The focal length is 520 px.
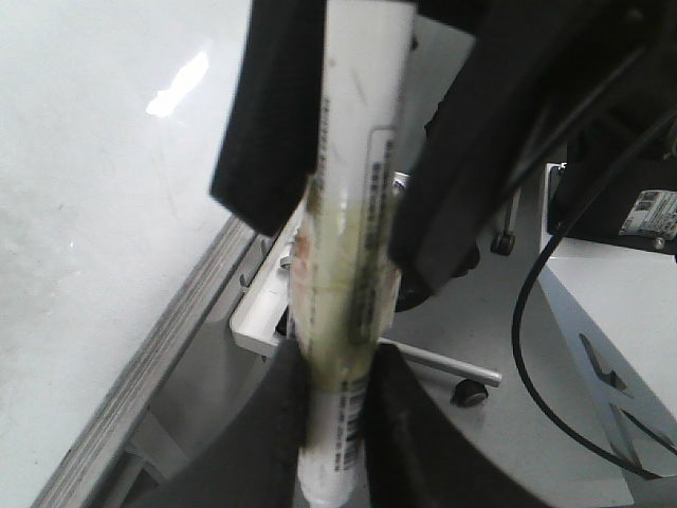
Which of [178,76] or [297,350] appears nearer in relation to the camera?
[297,350]

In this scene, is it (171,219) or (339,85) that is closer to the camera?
(339,85)

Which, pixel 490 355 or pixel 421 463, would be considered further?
pixel 490 355

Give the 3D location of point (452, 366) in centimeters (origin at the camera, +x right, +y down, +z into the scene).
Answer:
(24.9, 29.5, 115.3)

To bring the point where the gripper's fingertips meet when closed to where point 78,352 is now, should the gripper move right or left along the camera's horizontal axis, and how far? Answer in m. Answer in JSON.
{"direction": "left", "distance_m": 0.117}

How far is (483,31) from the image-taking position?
0.083 m

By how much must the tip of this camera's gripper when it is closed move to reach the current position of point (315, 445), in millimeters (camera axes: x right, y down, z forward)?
(-5, 15, 3)

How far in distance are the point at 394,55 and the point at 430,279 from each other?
4.0cm

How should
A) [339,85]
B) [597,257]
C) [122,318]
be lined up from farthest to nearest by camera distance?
[597,257] > [122,318] > [339,85]

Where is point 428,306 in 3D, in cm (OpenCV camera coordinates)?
(22.7, 18.6, 131.7)

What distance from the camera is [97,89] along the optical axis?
0.890 ft

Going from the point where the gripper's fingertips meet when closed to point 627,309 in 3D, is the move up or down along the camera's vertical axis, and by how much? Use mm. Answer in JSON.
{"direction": "down", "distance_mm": 26}

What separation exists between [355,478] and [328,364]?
33 mm

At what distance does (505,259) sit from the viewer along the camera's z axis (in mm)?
1410

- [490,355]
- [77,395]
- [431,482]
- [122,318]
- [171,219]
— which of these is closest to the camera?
[431,482]

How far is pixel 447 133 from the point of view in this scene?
8.5cm

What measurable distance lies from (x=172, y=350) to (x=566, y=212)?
1.040 ft

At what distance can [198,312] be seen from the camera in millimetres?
278

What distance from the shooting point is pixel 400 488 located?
0.071 meters

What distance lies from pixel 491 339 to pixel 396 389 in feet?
4.053

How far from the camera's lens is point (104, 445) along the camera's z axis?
232 millimetres

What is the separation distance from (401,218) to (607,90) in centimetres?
4.6

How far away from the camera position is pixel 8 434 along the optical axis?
212 mm

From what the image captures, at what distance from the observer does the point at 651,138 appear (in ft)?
1.113

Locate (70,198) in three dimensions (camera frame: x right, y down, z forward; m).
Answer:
(-0.128, -0.016, 0.250)

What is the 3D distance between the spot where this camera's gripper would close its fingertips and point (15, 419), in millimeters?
170
